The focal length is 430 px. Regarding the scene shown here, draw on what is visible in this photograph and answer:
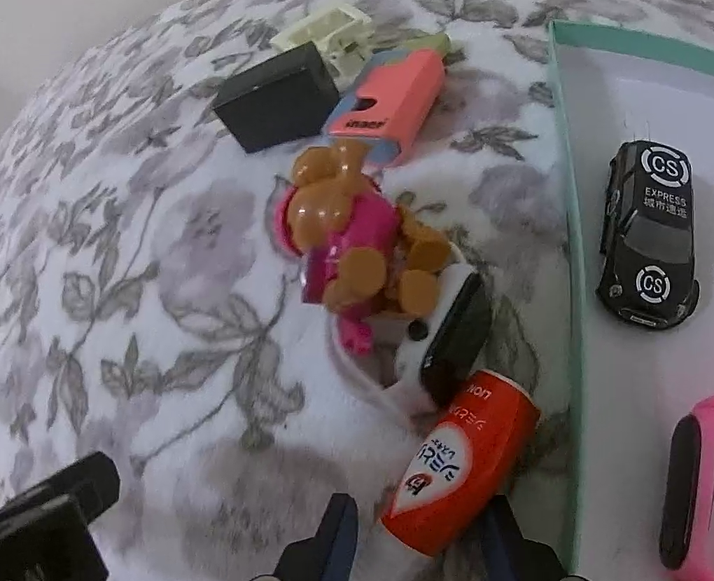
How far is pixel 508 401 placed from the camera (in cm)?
10.5

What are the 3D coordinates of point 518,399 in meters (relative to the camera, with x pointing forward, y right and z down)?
(0.105, 0.042, 0.028)

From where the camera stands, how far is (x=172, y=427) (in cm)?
15.8

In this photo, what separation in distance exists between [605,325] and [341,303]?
0.086 metres

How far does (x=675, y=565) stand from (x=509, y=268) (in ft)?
0.365

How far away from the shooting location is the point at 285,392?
149 mm

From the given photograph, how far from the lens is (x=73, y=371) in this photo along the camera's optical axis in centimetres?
19.3

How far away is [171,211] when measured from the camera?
218 mm

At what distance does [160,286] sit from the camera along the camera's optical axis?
0.637 ft

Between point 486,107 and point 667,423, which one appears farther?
point 486,107

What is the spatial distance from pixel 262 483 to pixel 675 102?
0.836 ft

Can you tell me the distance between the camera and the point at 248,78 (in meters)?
0.189

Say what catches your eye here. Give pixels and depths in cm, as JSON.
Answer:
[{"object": "green-rimmed tray", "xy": [627, 389], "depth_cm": 11.3}, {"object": "orange bottle", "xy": [460, 462], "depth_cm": 10.2}, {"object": "flowered cloth", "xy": [129, 291], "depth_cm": 20.1}]

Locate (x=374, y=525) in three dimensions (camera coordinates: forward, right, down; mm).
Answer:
(120, 4, 73)

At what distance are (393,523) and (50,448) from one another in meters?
0.193

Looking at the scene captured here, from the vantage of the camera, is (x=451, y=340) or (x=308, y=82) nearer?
(x=451, y=340)

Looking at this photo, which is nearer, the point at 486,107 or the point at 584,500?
the point at 584,500

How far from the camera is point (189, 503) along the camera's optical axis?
14.1cm
